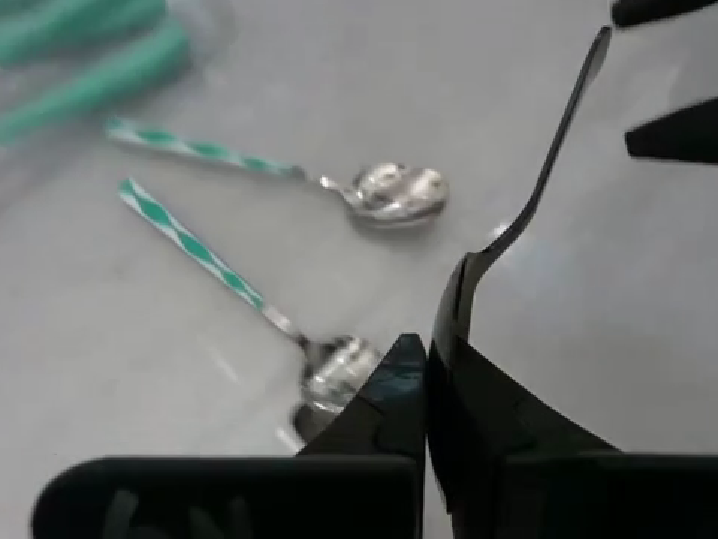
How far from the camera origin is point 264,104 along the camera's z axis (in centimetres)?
26.7

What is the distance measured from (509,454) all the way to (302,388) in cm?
15.5

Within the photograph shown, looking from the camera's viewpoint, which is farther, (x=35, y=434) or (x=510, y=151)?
(x=510, y=151)

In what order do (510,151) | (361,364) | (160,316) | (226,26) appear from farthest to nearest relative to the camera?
(226,26) → (510,151) → (160,316) → (361,364)

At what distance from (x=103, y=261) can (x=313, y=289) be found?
0.329ft

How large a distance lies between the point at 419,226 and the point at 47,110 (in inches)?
7.70

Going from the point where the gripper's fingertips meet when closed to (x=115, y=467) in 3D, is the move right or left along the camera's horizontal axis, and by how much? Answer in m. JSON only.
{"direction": "left", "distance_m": 0.031}

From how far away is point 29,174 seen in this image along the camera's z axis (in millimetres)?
247

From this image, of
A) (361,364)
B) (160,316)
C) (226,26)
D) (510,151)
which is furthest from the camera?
(226,26)

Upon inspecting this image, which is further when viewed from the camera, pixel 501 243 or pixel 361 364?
pixel 501 243

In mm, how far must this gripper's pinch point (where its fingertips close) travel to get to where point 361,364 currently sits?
93

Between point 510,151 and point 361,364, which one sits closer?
point 361,364

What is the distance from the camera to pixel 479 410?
6.7cm

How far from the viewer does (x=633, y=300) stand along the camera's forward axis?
0.226 metres

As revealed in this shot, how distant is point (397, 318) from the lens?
0.728 feet

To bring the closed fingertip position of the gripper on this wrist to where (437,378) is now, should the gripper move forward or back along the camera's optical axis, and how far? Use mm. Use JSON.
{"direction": "back", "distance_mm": 26}

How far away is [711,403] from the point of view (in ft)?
0.681

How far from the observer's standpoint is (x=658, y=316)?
223 millimetres

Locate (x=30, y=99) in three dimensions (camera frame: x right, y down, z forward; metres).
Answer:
(-0.170, -0.088, 0.254)

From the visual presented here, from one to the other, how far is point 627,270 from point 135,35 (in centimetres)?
29.0

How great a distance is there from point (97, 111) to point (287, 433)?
0.194 metres

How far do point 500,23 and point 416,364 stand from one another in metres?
0.277

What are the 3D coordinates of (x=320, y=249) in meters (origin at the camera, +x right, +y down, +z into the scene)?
(-0.018, -0.010, 0.234)

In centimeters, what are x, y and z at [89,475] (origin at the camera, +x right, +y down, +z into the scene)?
(-2.0, 1.5, 3.5)

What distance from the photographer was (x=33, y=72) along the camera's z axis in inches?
10.36

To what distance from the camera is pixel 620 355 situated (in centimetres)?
21.6

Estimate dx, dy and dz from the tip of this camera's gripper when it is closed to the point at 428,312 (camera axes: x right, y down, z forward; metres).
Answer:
(0.019, 0.000, 0.114)
